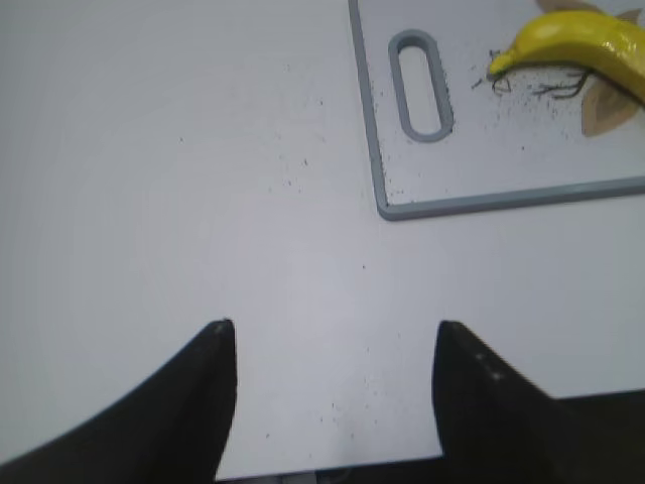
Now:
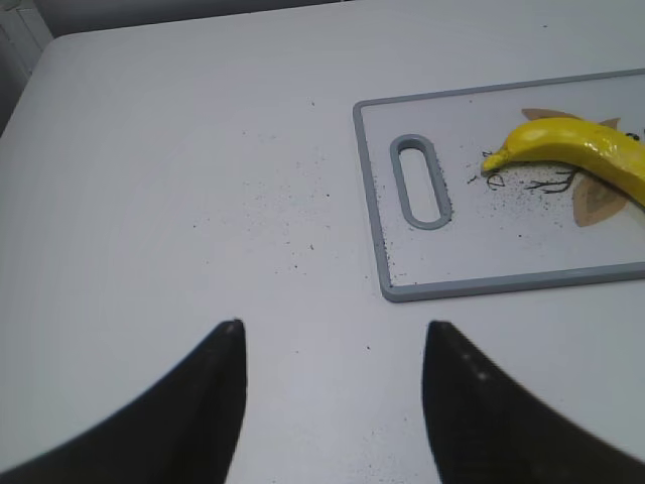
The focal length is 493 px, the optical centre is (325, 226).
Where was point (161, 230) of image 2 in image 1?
[146, 144]
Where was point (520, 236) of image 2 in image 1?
[523, 148]
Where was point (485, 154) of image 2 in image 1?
[492, 54]
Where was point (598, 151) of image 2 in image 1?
[615, 52]
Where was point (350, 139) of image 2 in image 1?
[345, 36]
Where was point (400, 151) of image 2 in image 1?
[400, 50]
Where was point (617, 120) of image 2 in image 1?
[638, 12]
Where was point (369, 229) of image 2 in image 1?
[365, 141]
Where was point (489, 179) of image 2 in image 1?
[495, 84]
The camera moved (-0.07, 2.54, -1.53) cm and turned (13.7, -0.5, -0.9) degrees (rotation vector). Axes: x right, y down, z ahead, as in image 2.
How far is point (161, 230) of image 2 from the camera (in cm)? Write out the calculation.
Match in image 1: (146, 144)
Lens distortion: small
Corrected for the turn = (146, 144) rotated by (-13.7, 0.5, 0.9) degrees = (153, 260)
Disparity in y = 260 − 230 = 30 px
Pixels from centre = 260 − 226 = 34 px
Depth = (focal length × move down − pixels from centre × move ahead) ÷ disparity = (493 × 2.54 − 34 × (-1.53)) ÷ 30 = (1252.22 − (-52.02)) ÷ 30 = 1304.24 ÷ 30 = 43.5 cm
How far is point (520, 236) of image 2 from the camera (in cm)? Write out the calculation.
Match in image 1: (523, 148)
Lens distortion: small
Corrected for the turn = (523, 148) rotated by (-13.7, 0.5, 0.9) degrees = (527, 270)
Disparity in y = 270 − 236 = 34 px
Pixels from centre = 270 − 226 = 44 px
Depth = (focal length × move down − pixels from centre × move ahead) ÷ disparity = (493 × 2.54 − 44 × (-1.53)) ÷ 34 = (1252.22 − (-67.32)) ÷ 34 = 1319.54 ÷ 34 = 38.8 cm
